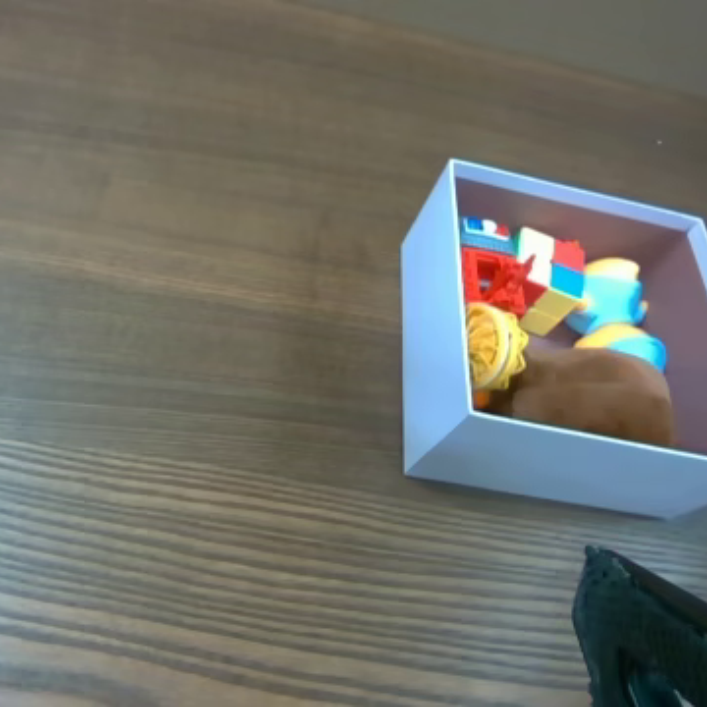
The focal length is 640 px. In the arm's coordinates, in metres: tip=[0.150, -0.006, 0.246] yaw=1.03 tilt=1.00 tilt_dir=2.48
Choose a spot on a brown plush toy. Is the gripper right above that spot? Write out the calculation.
Brown plush toy: pixel (594, 391)
Where the gripper would land: (171, 685)
Offset right in the picture ≈ 0.221 m
Offset up in the picture ≈ 0.149 m
Picture right, in the arm's axes = (cos(yaw), sin(yaw)) = (cos(1.03), sin(1.03)) = (0.515, 0.857)
Picture up, in the arm's axes = (-sin(yaw), cos(yaw)) = (-0.857, 0.515)
Move = offset right * picture right + offset up * picture up = 0.221 * (0.515, 0.857) + 0.149 * (-0.857, 0.515) = (-0.014, 0.266) m
Target = tip + move = (0.150, -0.006) + (-0.014, 0.266) = (0.136, 0.260) m
Distance to move = sqrt((-0.014)^2 + 0.266^2) = 0.266 m
Lined up (within 0.02 m)? 0.266 >= 0.02, so no
